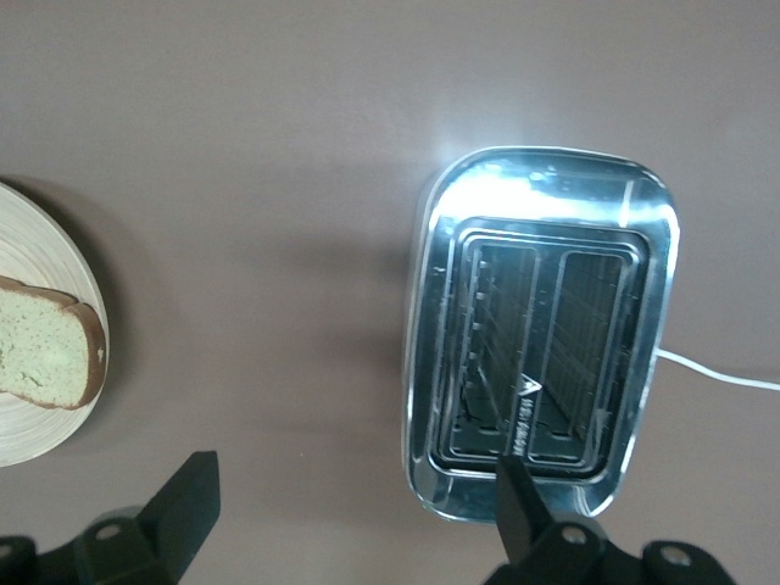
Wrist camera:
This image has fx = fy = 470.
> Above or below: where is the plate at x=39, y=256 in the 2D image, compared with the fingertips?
Above
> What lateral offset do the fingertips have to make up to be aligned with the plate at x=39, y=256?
Left 326 millimeters
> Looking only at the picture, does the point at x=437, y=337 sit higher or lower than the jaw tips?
Higher
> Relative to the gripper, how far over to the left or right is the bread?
Left 305 millimeters
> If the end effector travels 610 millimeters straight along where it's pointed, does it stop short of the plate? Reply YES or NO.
NO
